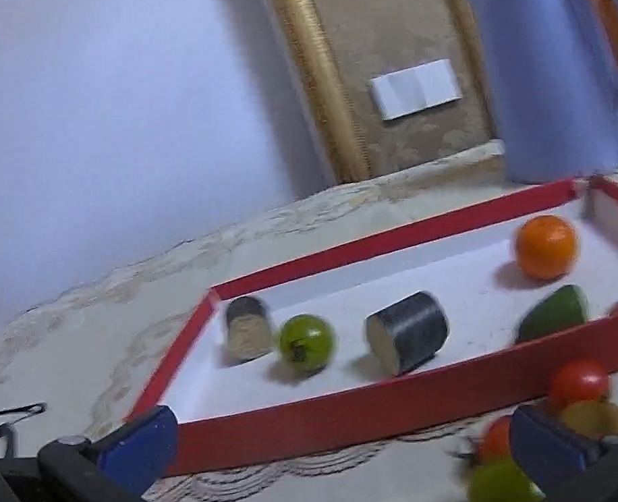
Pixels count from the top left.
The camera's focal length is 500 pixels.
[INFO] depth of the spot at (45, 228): 39 inches
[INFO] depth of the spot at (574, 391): 7 inches
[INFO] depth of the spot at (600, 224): 13 inches
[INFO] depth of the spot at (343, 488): 8 inches
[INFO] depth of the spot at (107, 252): 40 inches
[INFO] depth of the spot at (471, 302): 12 inches
